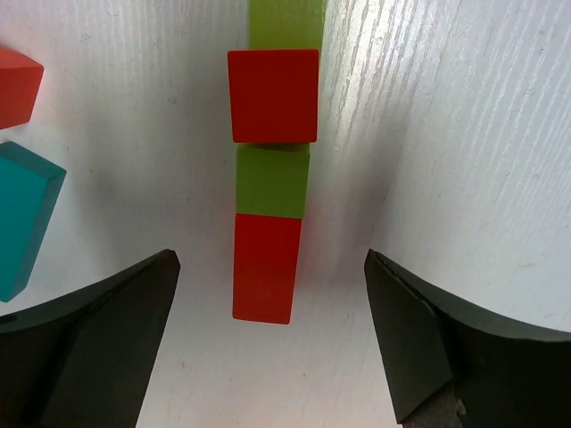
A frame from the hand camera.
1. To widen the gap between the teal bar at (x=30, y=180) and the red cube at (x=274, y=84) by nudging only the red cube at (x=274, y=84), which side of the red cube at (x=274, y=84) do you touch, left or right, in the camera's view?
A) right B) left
B)
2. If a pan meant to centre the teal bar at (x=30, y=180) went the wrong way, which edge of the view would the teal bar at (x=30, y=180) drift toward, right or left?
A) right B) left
B)
